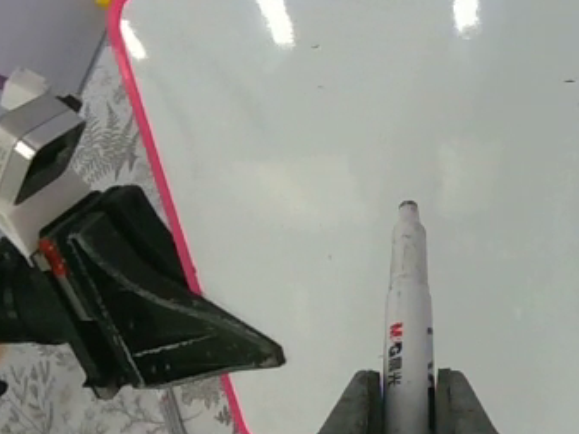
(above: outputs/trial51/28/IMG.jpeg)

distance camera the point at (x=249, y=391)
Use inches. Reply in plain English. Around 16.7 in.
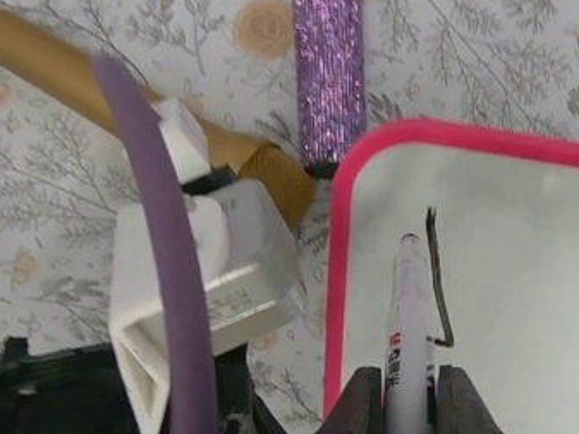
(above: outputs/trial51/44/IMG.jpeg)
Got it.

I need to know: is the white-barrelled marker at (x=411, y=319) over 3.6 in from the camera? yes
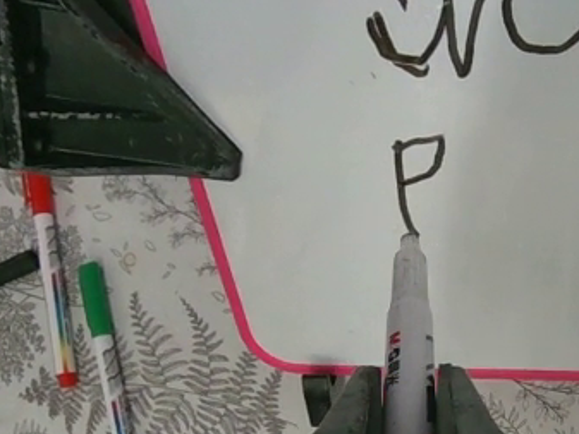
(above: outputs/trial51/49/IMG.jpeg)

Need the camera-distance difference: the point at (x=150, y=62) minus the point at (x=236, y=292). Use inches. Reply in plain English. Approximately -2.4 in.
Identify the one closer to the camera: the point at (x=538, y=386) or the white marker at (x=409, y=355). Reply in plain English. The white marker at (x=409, y=355) is closer.
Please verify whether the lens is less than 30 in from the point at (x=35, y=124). yes
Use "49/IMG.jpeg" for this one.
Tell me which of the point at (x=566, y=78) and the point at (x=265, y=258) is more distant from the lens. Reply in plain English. The point at (x=265, y=258) is farther.
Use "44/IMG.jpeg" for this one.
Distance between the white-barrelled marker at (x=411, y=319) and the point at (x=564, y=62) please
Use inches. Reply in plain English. Straight line: 13.3 in.
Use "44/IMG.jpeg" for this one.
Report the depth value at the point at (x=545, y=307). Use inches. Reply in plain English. Roughly 8.9 in from the viewpoint.
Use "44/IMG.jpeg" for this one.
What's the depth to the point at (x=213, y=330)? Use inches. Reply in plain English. 7.9 in.
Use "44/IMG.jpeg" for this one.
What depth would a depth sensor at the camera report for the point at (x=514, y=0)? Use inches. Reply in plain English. The point at (x=514, y=0) sits about 17.4 in away.
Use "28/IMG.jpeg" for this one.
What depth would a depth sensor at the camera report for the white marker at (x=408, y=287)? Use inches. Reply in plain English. About 6.1 in from the camera.
